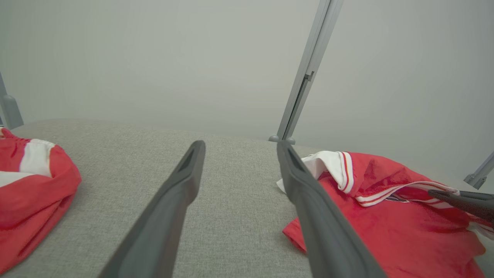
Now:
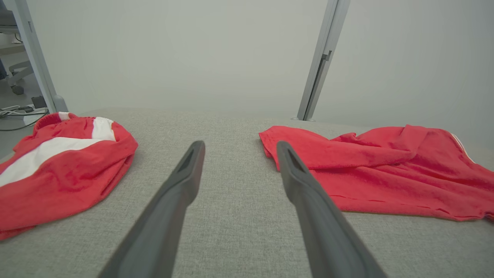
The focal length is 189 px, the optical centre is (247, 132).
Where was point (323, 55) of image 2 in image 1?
[306, 74]
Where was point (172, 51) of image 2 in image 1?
[146, 57]
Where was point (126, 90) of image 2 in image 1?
[90, 95]
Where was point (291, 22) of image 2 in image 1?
[275, 39]
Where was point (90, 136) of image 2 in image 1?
[17, 168]
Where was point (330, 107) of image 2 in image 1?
[310, 127]
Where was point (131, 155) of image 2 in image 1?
[69, 195]
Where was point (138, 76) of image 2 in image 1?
[105, 81]
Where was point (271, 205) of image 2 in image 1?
[246, 267]
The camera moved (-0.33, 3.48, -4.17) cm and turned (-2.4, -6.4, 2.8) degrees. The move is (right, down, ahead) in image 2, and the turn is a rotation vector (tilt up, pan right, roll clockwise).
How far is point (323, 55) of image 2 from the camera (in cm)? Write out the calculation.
Same point in image 1: (306, 74)
Lens distortion: small
Corrected for the turn = (306, 74) rotated by (2.4, 6.4, -2.8) degrees = (328, 59)
Shift in x = 328 - 323 = 5 px, too small to triangulate
Depth by eye ≈ 66.8 cm
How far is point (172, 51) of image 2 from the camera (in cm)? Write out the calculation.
Same point in image 1: (146, 57)
Lens distortion: small
Corrected for the turn = (146, 57) rotated by (2.4, 6.4, -2.8) degrees = (167, 56)
Shift in x = 167 - 172 = -5 px, too small to triangulate
Depth by eye ≈ 65.8 cm
